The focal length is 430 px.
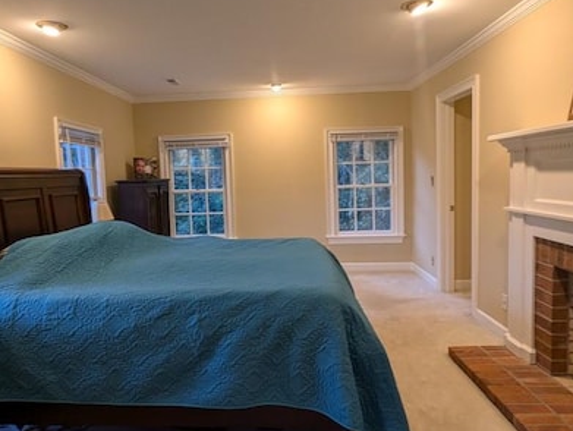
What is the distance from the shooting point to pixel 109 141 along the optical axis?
4.58m

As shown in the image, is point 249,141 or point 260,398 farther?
point 249,141

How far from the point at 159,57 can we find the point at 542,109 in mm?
2921

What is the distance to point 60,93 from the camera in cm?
360

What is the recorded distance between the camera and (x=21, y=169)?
2.68 m

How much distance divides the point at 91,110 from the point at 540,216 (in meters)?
3.96

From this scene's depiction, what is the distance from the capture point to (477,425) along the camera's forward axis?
2.25 meters

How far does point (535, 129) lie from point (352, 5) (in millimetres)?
1311

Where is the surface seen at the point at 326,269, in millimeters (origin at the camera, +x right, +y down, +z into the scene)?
(211, 301, 2440)

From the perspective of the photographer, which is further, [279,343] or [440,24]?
[440,24]

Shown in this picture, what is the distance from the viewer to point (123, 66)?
3.88 metres

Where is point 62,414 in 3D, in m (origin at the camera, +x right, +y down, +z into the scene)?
(-1.06, 0.94, 1.93)

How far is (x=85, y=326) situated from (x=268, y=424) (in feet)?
3.11

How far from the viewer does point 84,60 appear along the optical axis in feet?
11.9

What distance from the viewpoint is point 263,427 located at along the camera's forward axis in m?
1.96

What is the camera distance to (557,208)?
8.51 ft

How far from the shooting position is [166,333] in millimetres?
1890

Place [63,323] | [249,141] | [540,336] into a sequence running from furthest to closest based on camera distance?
[249,141] > [540,336] > [63,323]

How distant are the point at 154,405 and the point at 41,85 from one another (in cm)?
276

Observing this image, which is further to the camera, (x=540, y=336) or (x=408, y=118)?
(x=408, y=118)

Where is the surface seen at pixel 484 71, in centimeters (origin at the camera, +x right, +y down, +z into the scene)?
(153, -113, 352)

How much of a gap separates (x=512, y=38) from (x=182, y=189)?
3.90m

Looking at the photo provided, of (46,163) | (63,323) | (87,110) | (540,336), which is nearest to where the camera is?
(63,323)
